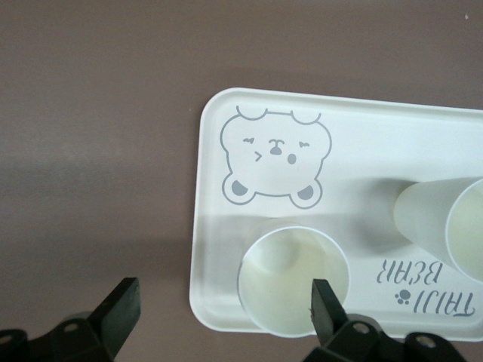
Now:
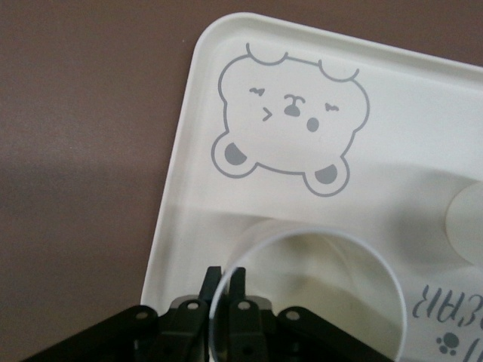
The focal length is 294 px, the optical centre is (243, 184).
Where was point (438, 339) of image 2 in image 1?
[396, 295]
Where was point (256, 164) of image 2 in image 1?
[255, 192]
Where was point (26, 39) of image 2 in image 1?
[77, 125]
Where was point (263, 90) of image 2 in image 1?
[252, 139]
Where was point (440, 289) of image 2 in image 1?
[394, 261]
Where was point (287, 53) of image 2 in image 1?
[267, 109]
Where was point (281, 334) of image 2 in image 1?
on the gripper
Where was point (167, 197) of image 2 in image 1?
[196, 225]
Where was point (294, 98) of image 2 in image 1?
[276, 141]
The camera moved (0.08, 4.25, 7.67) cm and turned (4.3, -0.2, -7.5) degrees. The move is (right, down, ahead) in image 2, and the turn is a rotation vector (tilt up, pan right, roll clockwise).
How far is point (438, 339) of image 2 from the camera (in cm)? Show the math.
Match in image 1: (396, 295)
Lens distortion: small
With the camera's turn undone = (396, 295) rotated by (-4.3, 0.2, 7.5) degrees = (385, 341)
Disparity in x = 385 − 438 = -53 px
Pixels from centre = 385 − 243 = 142 px
Depth = (focal length × move right − pixels from centre × move ahead) ÷ disparity = (294 × 0.08 − 142 × 7.67) ÷ (-53) = (23.52 − 1089.14) ÷ (-53) = -1065.62 ÷ (-53) = 20.1 cm
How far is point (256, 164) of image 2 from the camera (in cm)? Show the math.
Match in image 1: (255, 192)
Lens distortion: small
With the camera's turn undone = (255, 192) rotated by (-4.3, 0.2, 7.5) degrees = (253, 216)
Disparity in y = 216 − 164 = 52 px
Pixels from centre = 216 − 184 = 32 px
Depth = (focal length × move down − pixels from centre × move ahead) ÷ disparity = (294 × 4.25 − 32 × 7.67) ÷ 52 = (1249.5 − 245.44) ÷ 52 = 1004.06 ÷ 52 = 19.3 cm
